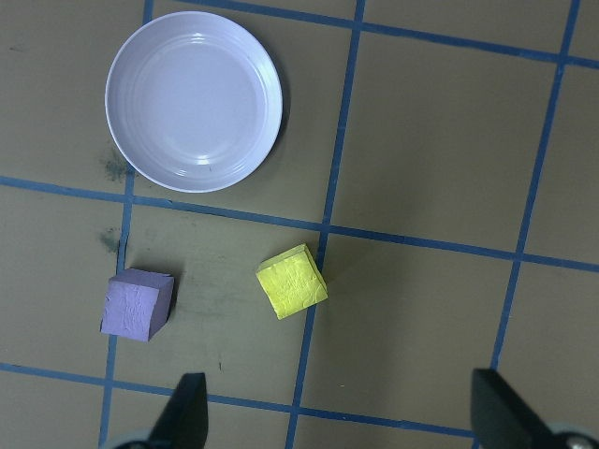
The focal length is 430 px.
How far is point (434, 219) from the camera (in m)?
0.52
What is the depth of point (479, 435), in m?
0.14
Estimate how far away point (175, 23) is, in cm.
48.0
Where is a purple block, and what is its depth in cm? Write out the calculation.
Location: (138, 296)
Opposite edges: (130, 338), (143, 271)
Size in pixels = √((143 − 130)² + (338 − 271)²) = 68 px
True size ≈ 7.8 cm
Distance from the camera = focal length × true size ÷ size in pixels = 430 × 7.8 ÷ 68 = 49.3 cm
